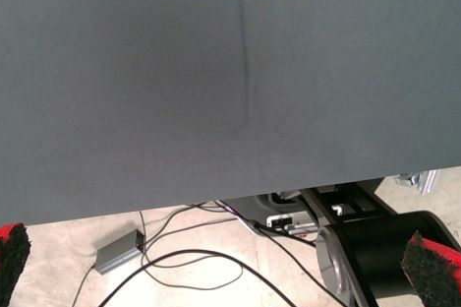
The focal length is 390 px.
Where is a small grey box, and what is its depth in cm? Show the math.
Location: (127, 247)
Endpoints: (95, 264), (144, 238)
Span in the image = √((144 - 95)² + (264 - 238)²) = 55 px
Real span ≈ 22.1 cm
Depth = focal length × real span / span in the image = 390 × 22.1 / 55 = 156.7 cm
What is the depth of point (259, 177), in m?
0.313
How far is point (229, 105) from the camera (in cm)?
27.7
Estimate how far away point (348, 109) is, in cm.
28.4
